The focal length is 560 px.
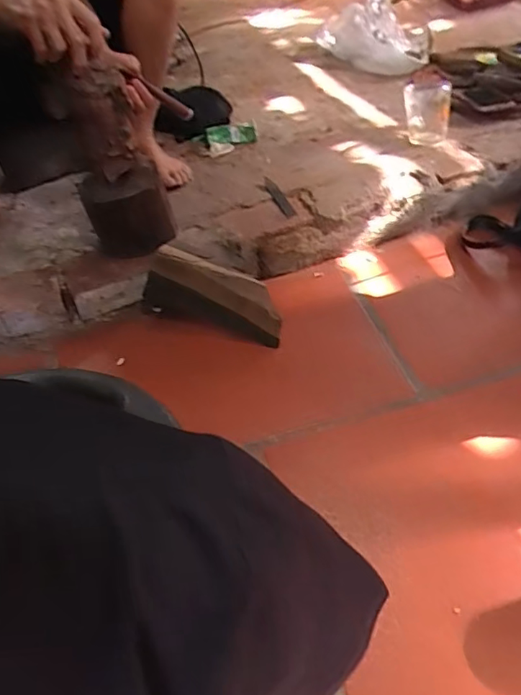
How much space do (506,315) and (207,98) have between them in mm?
817

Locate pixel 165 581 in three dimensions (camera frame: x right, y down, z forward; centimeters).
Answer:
(-2.9, 7.1, 17.0)

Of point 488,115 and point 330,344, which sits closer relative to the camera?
point 330,344

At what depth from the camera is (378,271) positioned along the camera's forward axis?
0.981m

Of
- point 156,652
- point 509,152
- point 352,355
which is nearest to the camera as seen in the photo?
point 156,652

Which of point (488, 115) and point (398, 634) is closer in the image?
point (398, 634)

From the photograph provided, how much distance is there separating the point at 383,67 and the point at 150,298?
3.542ft

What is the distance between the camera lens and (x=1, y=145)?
3.870ft

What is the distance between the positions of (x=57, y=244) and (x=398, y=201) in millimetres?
623

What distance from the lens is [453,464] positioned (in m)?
0.700

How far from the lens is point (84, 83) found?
725 mm

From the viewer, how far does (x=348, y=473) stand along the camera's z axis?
2.288ft

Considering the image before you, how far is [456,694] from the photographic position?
53.4 centimetres

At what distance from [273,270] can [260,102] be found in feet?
2.154

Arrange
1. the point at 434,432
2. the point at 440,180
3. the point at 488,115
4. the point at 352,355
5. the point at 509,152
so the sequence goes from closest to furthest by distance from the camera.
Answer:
the point at 434,432 → the point at 352,355 → the point at 440,180 → the point at 509,152 → the point at 488,115

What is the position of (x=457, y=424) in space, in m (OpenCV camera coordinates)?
(0.259, 0.102, 0.739)

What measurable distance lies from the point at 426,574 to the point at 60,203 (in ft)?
3.143

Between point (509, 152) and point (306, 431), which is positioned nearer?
point (306, 431)

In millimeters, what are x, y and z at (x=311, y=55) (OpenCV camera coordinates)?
(159, -898, 1712)

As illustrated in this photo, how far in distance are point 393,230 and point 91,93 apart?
0.566m

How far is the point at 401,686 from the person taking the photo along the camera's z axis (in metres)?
0.545

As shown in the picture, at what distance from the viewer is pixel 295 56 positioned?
1.676 metres

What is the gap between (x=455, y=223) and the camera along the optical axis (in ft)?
3.488
